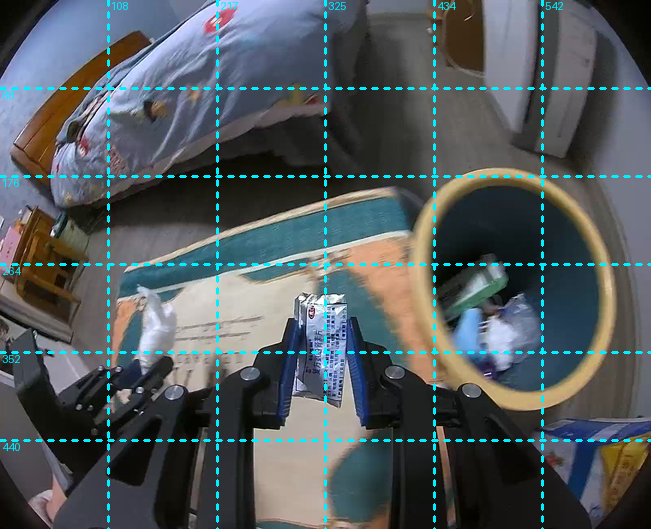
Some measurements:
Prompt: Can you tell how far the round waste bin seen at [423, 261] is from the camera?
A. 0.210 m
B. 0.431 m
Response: A

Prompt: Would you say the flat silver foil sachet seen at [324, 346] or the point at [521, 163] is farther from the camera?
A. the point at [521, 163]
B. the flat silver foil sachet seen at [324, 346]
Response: A

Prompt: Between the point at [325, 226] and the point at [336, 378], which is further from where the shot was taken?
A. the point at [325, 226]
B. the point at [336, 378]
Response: A

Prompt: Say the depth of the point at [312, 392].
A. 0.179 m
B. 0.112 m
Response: B

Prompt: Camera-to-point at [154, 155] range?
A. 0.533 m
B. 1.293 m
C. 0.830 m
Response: A

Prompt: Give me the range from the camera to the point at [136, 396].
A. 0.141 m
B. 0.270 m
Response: A

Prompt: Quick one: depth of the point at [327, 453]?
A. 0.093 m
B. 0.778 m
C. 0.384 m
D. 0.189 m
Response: D

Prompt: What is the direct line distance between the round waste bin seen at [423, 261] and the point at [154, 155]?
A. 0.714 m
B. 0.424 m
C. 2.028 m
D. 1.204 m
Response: A

